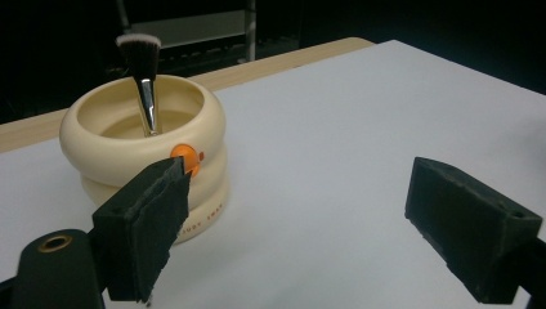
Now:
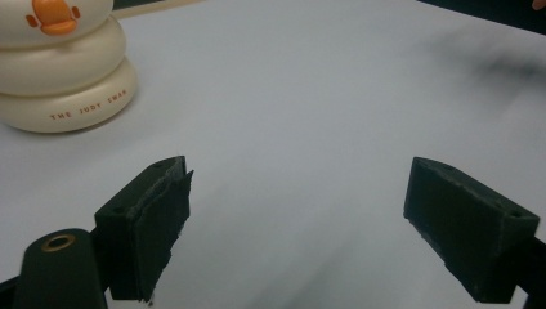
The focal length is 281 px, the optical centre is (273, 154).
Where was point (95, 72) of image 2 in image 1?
[203, 196]
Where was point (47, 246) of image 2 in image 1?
on the gripper
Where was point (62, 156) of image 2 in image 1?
hidden
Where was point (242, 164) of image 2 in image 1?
[334, 296]
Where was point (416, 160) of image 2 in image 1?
on the gripper
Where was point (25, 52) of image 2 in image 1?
hidden
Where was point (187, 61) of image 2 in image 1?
[267, 149]
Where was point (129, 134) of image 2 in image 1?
[219, 244]
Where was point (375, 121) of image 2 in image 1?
hidden
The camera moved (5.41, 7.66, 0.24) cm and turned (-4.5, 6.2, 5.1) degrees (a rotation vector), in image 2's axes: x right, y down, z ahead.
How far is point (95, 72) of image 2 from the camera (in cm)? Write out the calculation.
Match in image 1: (203, 196)
Lens distortion: small
Corrected for the turn = (203, 196) rotated by (4.5, -6.2, -5.1) degrees = (174, 182)
Parallax in y = 182 − 72 = 110 px
Pixels from centre = 182 − 154 = 28 px
Depth = (focal length × move down − pixels from centre × move ahead) / parallax = (281 × 7.66 − 28 × 0.24) / 110 = (2152.46 − 6.72) / 110 = 2145.74 / 110 = 19.5 cm
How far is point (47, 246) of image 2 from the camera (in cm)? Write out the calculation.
Match in image 1: it moves with the camera, so can't triangulate
Depth ≈ 5.8 cm
